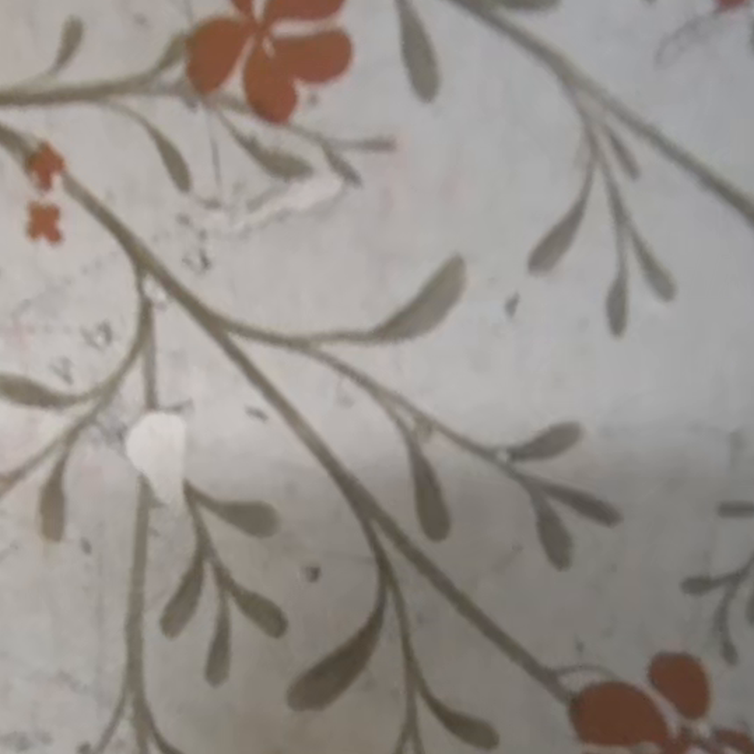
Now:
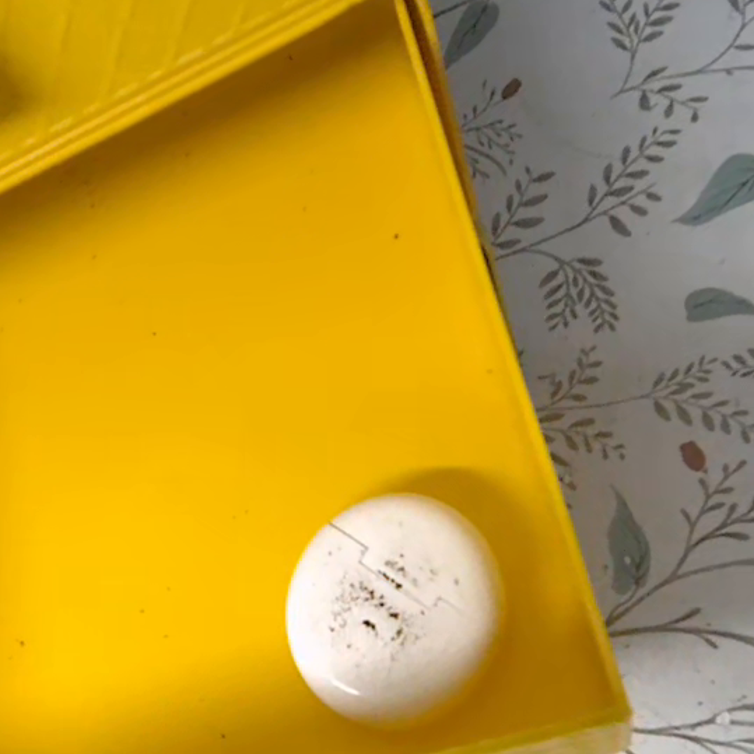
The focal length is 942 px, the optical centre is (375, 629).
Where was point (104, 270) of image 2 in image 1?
out of view
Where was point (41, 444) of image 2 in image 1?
out of view
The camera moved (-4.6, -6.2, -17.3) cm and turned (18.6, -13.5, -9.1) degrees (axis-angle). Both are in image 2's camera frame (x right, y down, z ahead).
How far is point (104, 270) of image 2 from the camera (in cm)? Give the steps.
Match in image 1: out of view, so can't triangulate
Estimated depth ≈ 26.7 cm
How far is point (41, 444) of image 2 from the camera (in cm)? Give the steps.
Match in image 1: out of view, so can't triangulate
Estimated depth ≈ 26.1 cm
